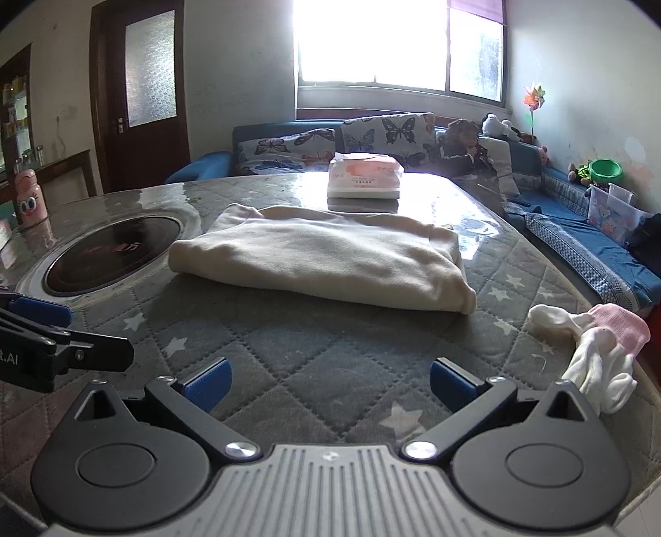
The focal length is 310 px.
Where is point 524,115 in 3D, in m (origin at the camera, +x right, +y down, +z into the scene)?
(1.819, -1.605, 2.120)

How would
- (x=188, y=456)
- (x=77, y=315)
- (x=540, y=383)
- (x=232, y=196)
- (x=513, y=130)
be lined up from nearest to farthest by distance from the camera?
(x=188, y=456) < (x=540, y=383) < (x=77, y=315) < (x=232, y=196) < (x=513, y=130)

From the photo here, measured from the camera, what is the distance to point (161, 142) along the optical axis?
196.6 cm

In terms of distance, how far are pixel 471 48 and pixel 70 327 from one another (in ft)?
11.315

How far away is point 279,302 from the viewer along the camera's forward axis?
0.254 m

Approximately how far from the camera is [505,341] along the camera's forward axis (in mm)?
209

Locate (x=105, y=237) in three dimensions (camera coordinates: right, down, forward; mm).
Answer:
(-371, -81, 400)

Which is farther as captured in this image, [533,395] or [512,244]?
[512,244]

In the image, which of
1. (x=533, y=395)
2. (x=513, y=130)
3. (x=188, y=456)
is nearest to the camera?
(x=188, y=456)

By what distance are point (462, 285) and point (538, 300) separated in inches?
4.32

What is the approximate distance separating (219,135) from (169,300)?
6.632 ft

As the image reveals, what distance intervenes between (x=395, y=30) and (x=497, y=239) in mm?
2850

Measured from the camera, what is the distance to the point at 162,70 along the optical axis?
1.757 metres

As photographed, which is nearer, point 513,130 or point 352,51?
point 513,130

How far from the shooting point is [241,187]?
56.4 cm

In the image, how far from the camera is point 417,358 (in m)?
0.199

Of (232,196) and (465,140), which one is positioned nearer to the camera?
(232,196)

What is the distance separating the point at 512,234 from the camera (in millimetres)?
389

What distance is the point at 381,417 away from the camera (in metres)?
0.162

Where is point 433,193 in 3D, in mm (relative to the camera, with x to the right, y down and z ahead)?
(192, -174, 531)

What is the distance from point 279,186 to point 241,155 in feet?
4.603

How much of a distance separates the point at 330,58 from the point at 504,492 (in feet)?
9.823

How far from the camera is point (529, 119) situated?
2.048 metres
